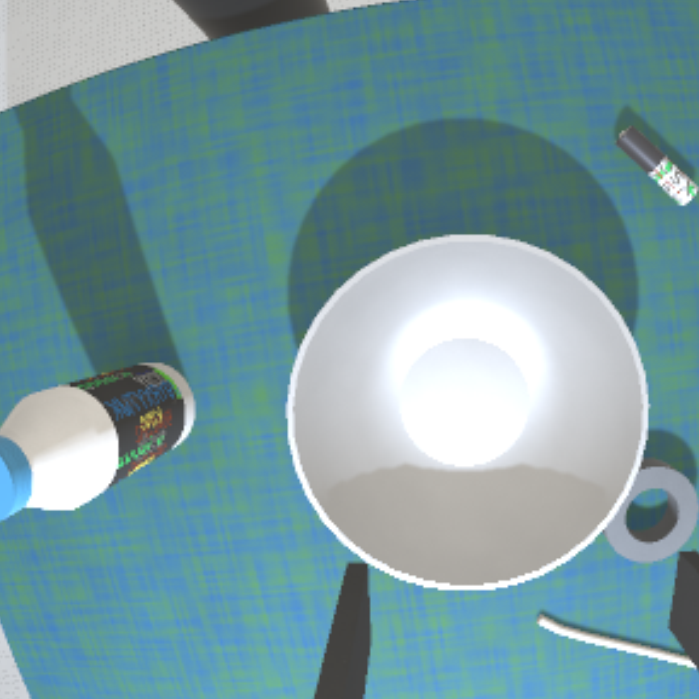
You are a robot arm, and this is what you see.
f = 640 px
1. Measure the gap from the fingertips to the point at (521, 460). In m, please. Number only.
0.210
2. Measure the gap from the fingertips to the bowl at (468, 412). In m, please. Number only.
0.209
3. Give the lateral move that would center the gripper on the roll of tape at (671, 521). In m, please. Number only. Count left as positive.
-0.119
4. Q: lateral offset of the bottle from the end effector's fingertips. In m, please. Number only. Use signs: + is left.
0.159
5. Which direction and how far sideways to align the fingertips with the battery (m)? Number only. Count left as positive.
-0.102
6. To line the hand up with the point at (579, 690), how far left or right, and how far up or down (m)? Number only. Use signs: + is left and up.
-0.079, -0.181
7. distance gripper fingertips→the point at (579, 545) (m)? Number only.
0.172
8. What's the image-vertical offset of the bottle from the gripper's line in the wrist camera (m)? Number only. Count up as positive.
0.011
